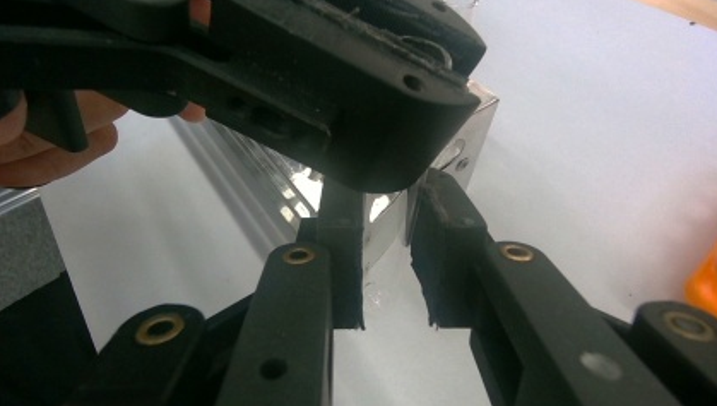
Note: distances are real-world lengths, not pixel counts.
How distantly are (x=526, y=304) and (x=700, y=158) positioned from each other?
264 mm

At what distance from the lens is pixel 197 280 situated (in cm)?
20.1

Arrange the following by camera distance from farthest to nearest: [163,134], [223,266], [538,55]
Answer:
[538,55] > [163,134] > [223,266]

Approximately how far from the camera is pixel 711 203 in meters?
0.22

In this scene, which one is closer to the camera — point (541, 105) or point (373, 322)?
point (373, 322)

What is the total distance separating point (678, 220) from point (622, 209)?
30 mm

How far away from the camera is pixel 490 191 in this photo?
22.7 cm

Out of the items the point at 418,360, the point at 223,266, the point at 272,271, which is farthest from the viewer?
the point at 223,266

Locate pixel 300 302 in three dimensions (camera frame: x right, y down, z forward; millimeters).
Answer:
(-10, 16, 62)

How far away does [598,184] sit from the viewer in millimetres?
228

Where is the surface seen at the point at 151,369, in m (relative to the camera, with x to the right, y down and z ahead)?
(-0.029, 0.023, 0.051)

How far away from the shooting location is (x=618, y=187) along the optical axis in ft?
0.74

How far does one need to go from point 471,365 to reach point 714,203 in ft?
0.59

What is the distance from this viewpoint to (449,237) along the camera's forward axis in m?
0.08

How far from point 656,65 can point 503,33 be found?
4.68 inches

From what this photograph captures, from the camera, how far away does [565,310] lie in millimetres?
60

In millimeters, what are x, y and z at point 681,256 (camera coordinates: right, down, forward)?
(175, 29, 200)

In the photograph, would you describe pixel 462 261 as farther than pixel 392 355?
No

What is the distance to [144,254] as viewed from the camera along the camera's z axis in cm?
20.9

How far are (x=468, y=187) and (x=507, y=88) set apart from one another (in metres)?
0.10

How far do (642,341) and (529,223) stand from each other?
16.3cm

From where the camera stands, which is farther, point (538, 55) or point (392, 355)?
point (538, 55)

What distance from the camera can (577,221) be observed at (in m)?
0.21
